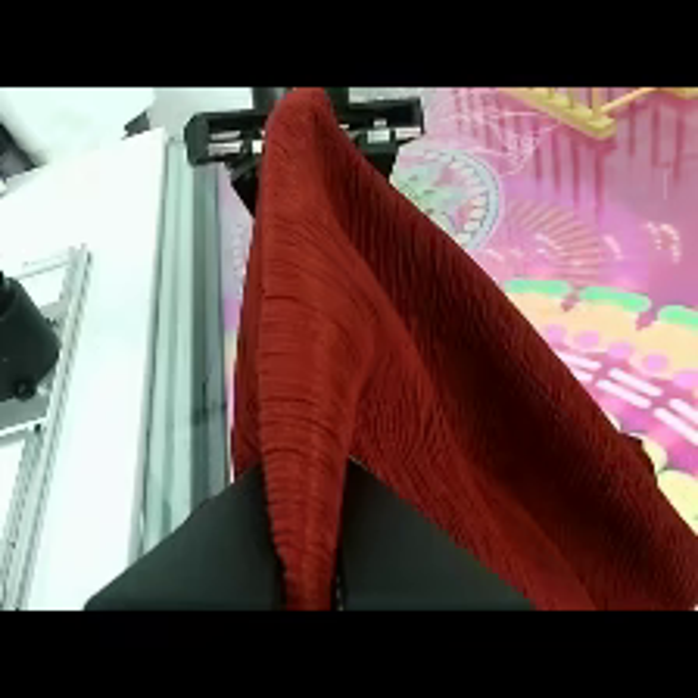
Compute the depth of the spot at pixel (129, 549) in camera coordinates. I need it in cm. 51.0cm
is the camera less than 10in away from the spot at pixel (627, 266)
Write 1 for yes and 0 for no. 0
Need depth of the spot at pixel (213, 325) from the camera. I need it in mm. 698mm
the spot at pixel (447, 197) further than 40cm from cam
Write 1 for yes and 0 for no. 1
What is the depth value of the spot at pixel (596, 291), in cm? 58.1cm
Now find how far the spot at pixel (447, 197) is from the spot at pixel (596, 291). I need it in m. 0.231m
